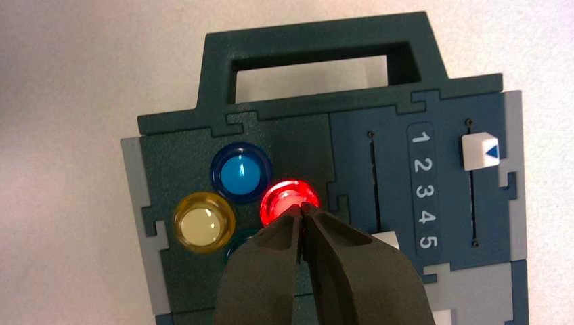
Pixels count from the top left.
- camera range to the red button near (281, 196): 15.3 cm
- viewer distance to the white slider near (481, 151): 14.9 cm
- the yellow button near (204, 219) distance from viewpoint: 14.9 cm
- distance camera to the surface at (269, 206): 15.4 cm
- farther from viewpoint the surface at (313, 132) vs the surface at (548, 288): the surface at (548, 288)
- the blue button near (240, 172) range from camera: 14.7 cm
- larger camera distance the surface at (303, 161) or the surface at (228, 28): the surface at (228, 28)
